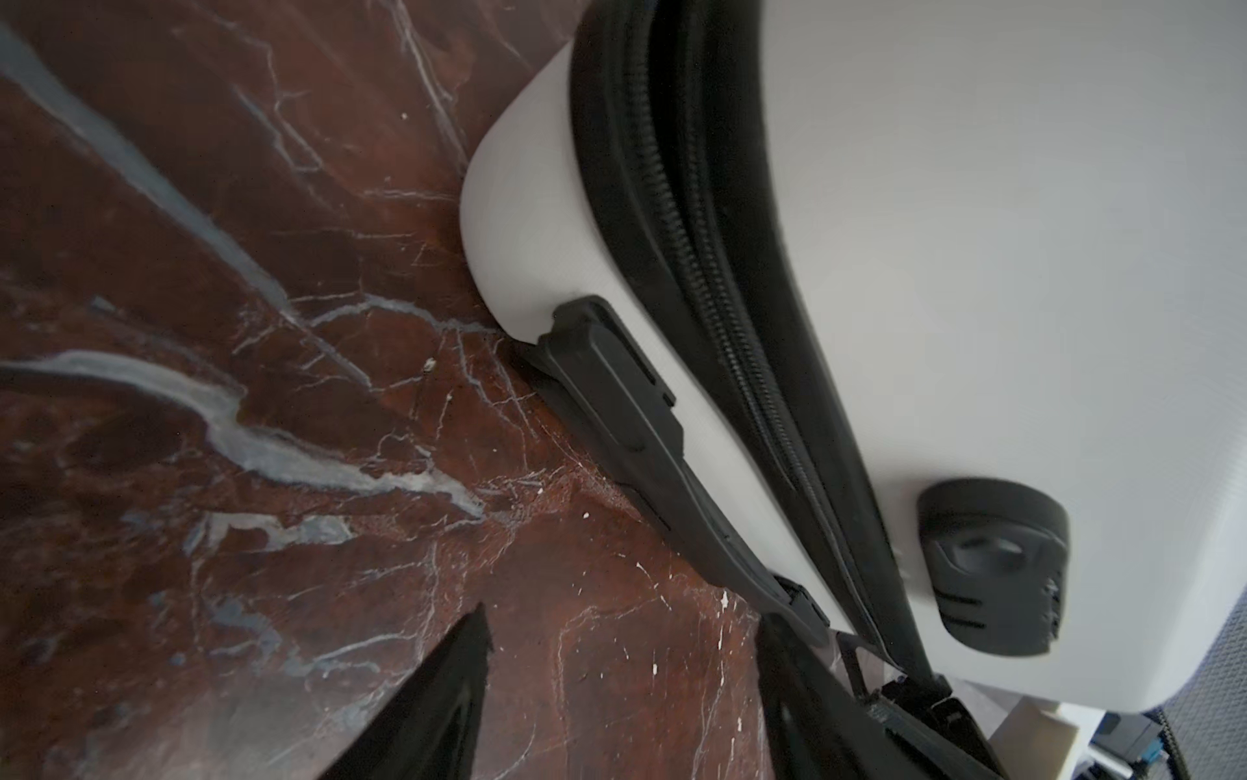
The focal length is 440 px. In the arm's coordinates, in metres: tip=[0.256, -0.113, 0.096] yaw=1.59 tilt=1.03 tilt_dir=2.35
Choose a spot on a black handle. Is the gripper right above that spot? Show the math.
Black handle: at (627, 405)
Going straight down, the gripper lands at: (418, 579)
Offset right in the image: about 0.021 m
Offset up in the image: about 0.052 m
Image right, in the arm's axes = (cos(yaw), sin(yaw)) = (cos(1.59), sin(1.59)) = (-0.019, 1.000)
Image up, in the arm's axes = (-sin(yaw), cos(yaw)) = (-1.000, -0.019)
Move = offset right * image right + offset up * image up = 0.021 * (-0.019, 1.000) + 0.052 * (-1.000, -0.019) = (-0.052, 0.020) m
Target = tip + move = (0.256, -0.113) + (-0.052, 0.020) = (0.204, -0.093) m
Length of the move = sqrt((-0.052)^2 + 0.020^2) = 0.056 m
Lined up (within 0.02 m)? 0.056 >= 0.02, so no
